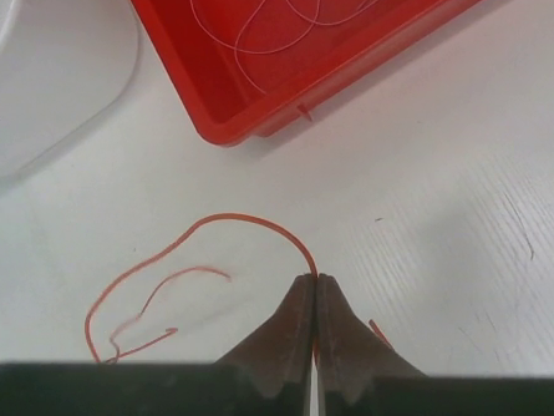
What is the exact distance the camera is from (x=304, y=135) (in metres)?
0.378

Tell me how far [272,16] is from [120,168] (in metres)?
0.183

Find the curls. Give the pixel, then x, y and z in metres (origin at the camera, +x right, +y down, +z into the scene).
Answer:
[151,295], at (-0.107, 0.075, 0.421)

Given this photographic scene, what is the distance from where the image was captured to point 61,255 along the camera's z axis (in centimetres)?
45.8

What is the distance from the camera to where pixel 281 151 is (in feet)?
1.258

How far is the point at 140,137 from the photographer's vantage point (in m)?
0.432

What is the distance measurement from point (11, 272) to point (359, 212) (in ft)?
1.115

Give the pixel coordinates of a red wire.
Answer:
[243,218]

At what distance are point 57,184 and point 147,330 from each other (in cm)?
16.0

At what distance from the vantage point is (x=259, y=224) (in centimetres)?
38.8

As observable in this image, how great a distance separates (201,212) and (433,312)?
0.658ft

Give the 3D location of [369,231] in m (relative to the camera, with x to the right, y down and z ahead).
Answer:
(0.068, 0.017, 0.356)

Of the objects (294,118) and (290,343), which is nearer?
(290,343)

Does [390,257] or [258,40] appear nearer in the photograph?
[390,257]

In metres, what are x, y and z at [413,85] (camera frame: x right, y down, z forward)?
(0.099, -0.089, 0.349)

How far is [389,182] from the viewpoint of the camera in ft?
1.155

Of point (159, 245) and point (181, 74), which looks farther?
point (159, 245)

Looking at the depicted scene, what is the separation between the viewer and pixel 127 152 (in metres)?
0.436

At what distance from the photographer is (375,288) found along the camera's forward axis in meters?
0.352
